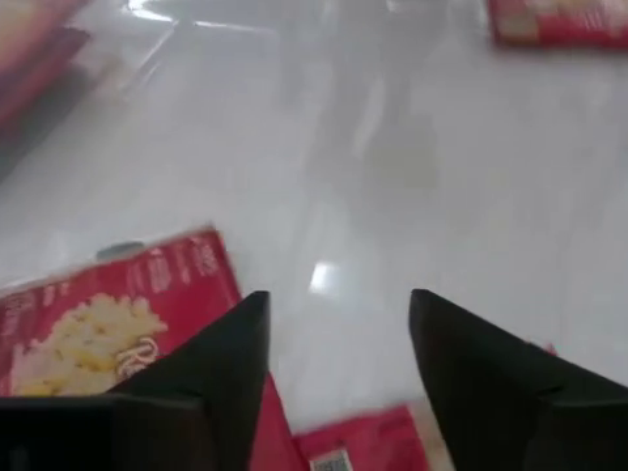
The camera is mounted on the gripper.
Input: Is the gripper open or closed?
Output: Open
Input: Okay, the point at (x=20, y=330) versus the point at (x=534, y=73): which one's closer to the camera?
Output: the point at (x=20, y=330)
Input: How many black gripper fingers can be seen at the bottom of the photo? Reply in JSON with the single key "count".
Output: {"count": 2}
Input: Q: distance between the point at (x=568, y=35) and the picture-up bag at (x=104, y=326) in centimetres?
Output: 37.0 centimeters
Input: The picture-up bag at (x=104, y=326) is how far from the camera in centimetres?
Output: 17.6 centimeters
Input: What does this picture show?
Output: Several red packages, one with a picture of yellowish food on it, lie on a shiny whitish surface beneath a black gripper.
